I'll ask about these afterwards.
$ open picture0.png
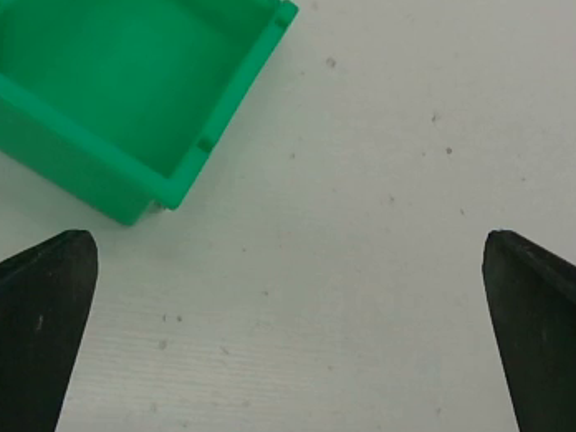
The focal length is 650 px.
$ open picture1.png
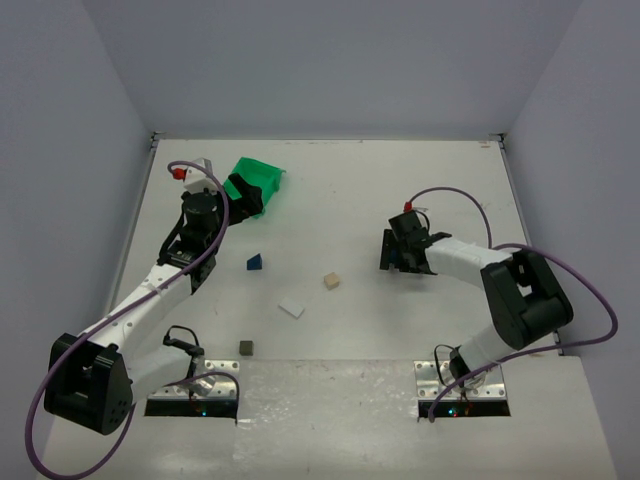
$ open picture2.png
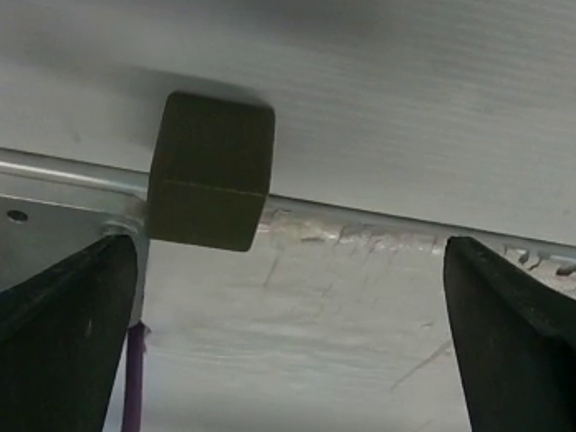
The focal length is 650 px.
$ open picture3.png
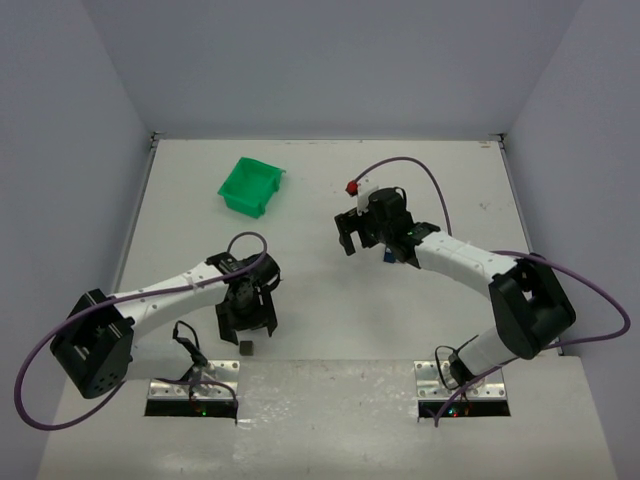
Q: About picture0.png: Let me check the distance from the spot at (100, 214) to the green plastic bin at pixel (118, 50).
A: Estimated: 106 millimeters.
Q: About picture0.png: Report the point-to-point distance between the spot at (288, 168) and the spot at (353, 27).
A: Roughly 136 millimeters.
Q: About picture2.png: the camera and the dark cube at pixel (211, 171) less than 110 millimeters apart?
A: No.
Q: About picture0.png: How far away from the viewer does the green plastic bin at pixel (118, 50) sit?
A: 391 millimeters.
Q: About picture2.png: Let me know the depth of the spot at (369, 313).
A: I'd say 261 millimeters.
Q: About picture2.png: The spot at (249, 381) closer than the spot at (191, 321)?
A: No.
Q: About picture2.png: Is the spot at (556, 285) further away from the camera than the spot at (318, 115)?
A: Yes.
